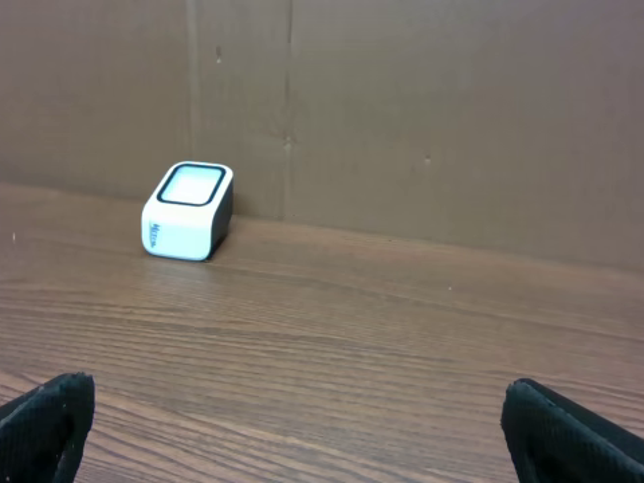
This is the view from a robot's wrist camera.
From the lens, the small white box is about 518 mm away.
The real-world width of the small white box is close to 108 mm.
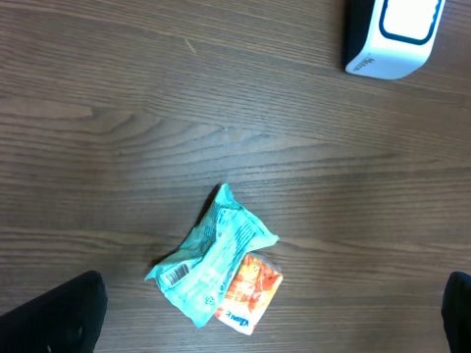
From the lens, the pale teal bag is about 320 mm away.
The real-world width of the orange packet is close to 46 mm.
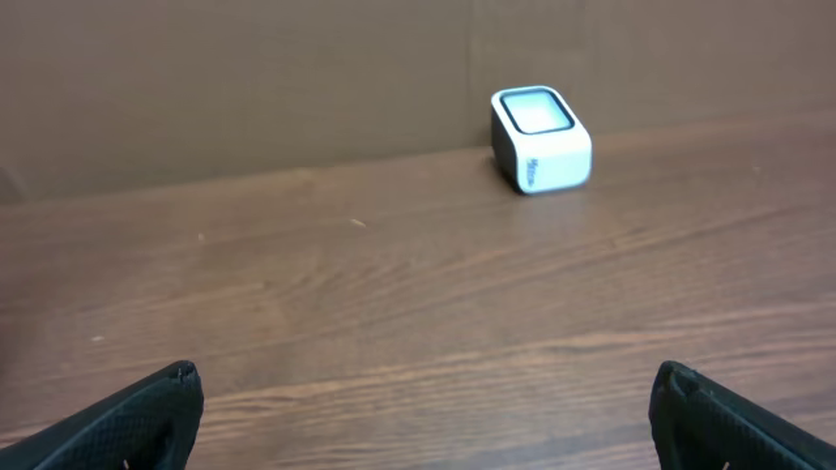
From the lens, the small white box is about 468 mm away.
